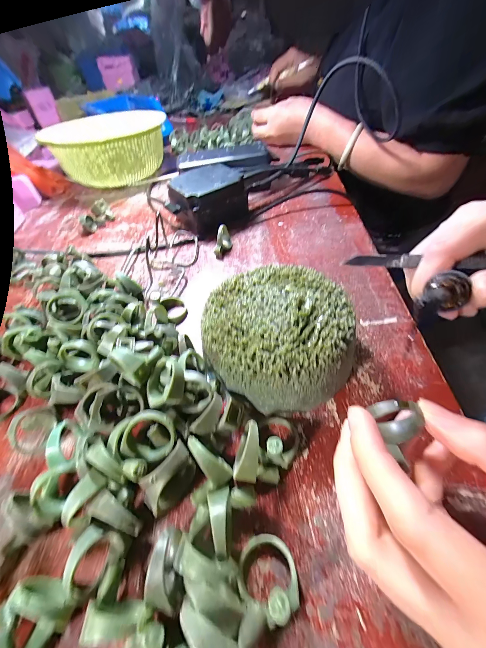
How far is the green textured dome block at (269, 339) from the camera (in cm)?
18.7
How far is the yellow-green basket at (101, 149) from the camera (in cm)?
44.9
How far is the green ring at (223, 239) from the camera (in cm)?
29.5
